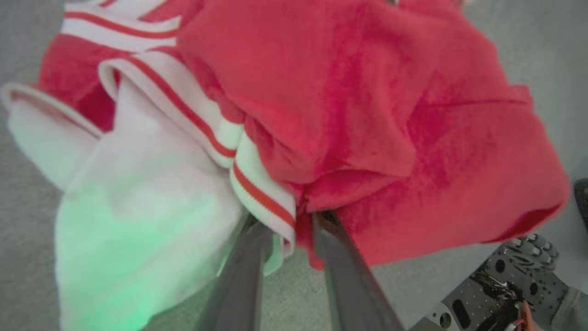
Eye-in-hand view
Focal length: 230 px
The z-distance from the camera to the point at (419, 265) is 5.3 inches.
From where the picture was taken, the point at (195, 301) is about 4.1 inches away.
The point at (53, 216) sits 3.7 inches from the camera.
